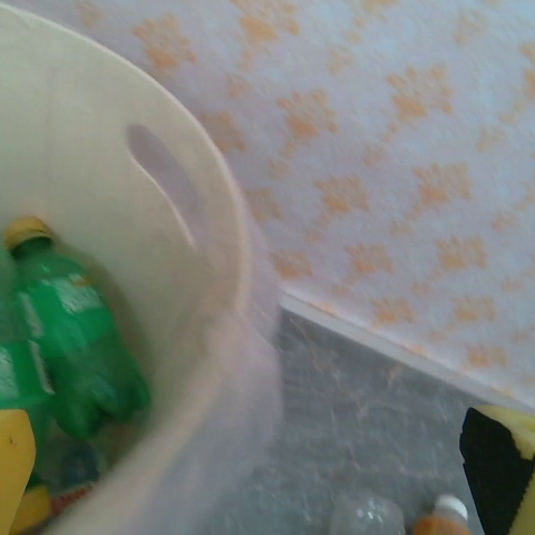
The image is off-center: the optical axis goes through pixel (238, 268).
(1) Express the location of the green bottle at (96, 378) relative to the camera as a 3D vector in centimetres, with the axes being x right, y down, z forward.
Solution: (-8.6, 6.6, 26.4)
